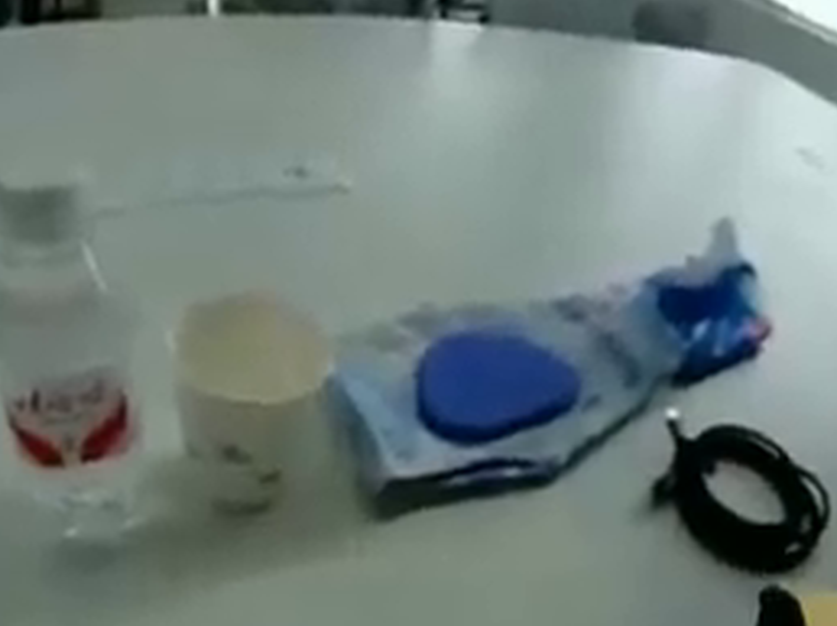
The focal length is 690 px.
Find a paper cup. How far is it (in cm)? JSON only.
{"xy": [248, 355], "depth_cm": 29.7}
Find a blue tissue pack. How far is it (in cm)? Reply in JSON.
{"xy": [478, 397], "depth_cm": 37.1}
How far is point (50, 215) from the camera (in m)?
0.202
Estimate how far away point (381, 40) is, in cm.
89.7
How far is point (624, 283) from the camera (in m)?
0.495
